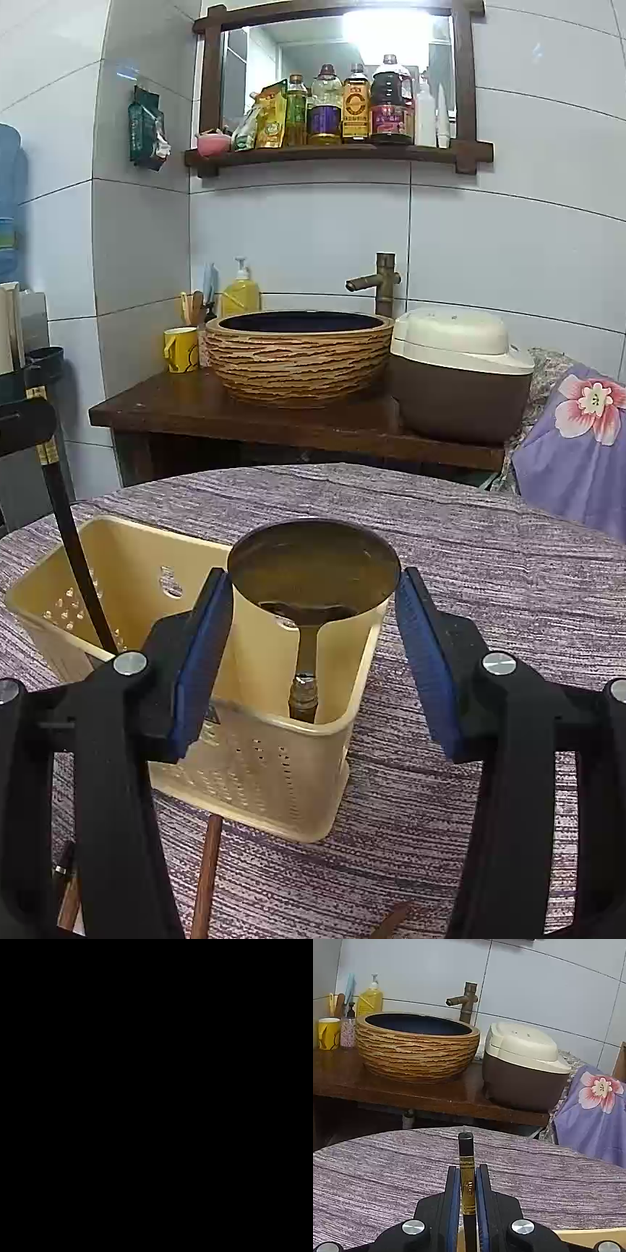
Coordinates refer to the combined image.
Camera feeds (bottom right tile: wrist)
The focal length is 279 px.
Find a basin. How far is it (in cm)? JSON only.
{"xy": [417, 1046], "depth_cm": 67.1}
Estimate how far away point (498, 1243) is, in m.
0.072
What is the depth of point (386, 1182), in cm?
39.4
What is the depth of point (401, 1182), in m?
0.399
